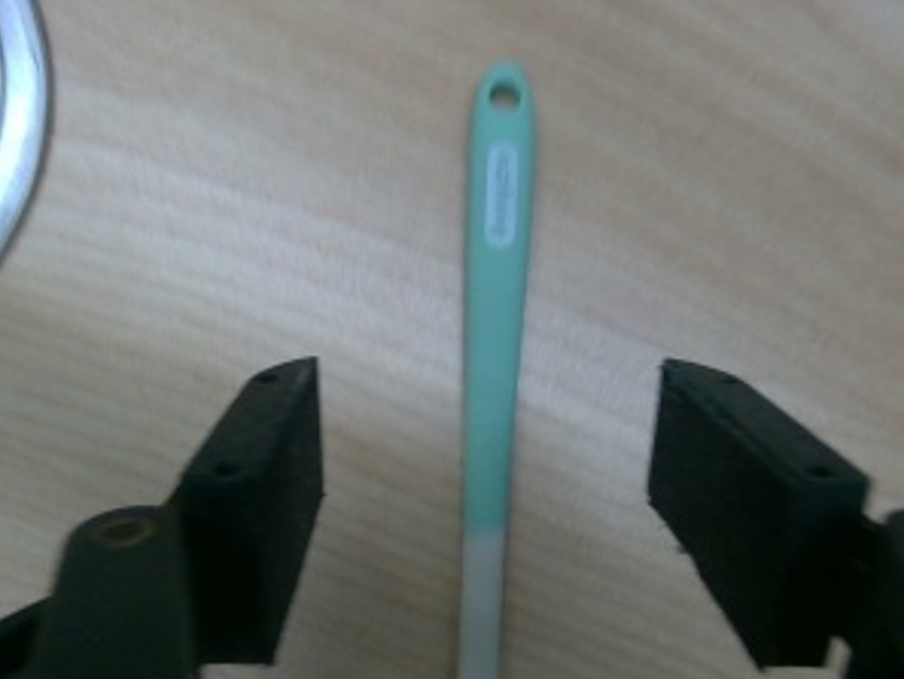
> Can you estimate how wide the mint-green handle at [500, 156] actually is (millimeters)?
13 mm.
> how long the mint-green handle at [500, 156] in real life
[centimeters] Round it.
11 cm.
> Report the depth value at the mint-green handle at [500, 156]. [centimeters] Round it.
16 cm.
